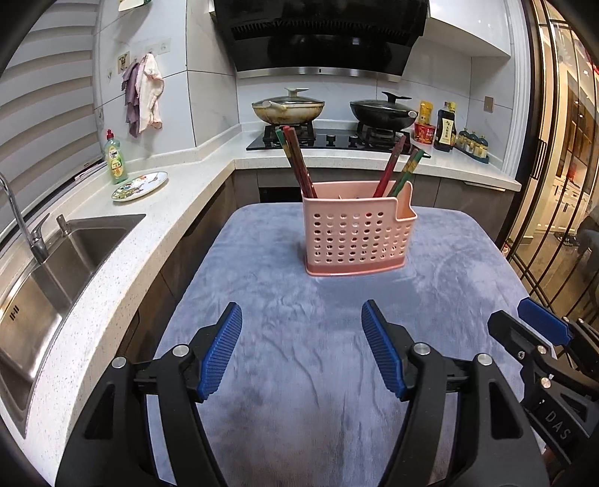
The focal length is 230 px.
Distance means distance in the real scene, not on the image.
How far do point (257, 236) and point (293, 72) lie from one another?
1.005 m

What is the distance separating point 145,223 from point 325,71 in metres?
1.113

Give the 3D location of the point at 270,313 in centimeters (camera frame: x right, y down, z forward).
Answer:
(-4.5, 10.6, 33.4)

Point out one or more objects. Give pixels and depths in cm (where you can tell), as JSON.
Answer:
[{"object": "steel sink", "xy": [49, 270]}, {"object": "grey-blue cloth-covered table", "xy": [300, 356], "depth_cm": 27.6}, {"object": "plate", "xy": [140, 185], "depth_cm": 58.8}, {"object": "green soap bottle", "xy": [115, 157], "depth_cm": 62.4}, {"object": "pink perforated utensil holder", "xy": [356, 236], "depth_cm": 34.5}, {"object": "white counter", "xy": [131, 240], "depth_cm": 37.5}]

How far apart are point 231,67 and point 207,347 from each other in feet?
4.361

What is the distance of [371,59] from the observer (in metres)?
0.854

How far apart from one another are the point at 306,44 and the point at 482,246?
1.119 metres

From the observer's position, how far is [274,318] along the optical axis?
0.326 m

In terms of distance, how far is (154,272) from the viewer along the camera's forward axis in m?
0.347

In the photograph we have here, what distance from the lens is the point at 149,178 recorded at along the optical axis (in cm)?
62.7

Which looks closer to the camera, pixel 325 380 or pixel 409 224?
pixel 325 380

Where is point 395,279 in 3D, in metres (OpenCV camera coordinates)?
(0.166, 0.063, 0.376)

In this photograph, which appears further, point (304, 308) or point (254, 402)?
point (304, 308)

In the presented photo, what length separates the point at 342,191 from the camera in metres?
0.366

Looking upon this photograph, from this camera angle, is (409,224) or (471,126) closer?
(409,224)

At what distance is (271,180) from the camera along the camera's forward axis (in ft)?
2.661

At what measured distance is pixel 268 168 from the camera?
778mm

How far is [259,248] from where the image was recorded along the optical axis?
18.13 inches
